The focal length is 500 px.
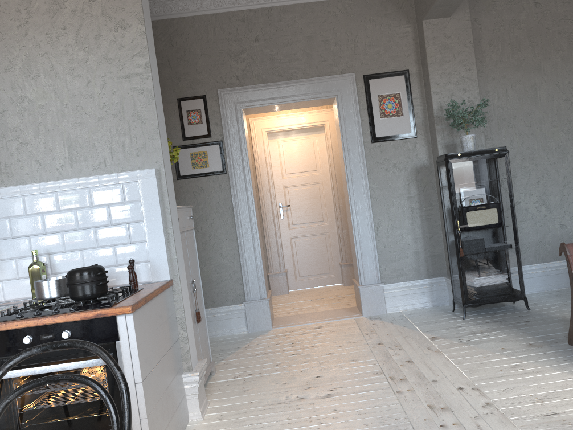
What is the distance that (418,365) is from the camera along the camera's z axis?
3406mm

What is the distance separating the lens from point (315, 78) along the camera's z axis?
494cm

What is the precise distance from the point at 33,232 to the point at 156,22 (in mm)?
2794

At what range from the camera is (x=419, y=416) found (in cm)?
265

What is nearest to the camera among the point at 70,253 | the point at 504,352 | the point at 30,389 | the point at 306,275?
the point at 30,389

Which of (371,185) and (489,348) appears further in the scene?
(371,185)

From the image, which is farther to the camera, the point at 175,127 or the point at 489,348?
the point at 175,127

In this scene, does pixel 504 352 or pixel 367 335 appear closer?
pixel 504 352

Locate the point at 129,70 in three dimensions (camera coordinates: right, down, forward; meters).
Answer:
(-0.92, -0.85, 3.01)

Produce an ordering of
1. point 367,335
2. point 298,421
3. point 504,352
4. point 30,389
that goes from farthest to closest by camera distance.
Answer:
point 367,335 > point 504,352 > point 298,421 > point 30,389

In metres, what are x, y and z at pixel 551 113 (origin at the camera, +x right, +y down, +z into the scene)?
(2.66, -1.02, 4.95)

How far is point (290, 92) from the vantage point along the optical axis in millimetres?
4950

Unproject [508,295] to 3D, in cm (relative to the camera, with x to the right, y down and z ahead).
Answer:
(196, 71, 438)

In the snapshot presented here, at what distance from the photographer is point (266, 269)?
22.4 feet

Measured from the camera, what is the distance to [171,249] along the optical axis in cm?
303

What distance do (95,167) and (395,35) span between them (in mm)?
3282

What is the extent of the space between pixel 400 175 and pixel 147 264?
2.86m

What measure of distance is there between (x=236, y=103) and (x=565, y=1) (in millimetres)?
3440

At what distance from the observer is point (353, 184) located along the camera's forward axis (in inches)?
195

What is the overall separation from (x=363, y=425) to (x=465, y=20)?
385 centimetres

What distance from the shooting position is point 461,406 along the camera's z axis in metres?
2.69

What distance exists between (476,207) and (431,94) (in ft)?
3.90

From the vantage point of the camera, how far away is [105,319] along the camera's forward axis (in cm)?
229
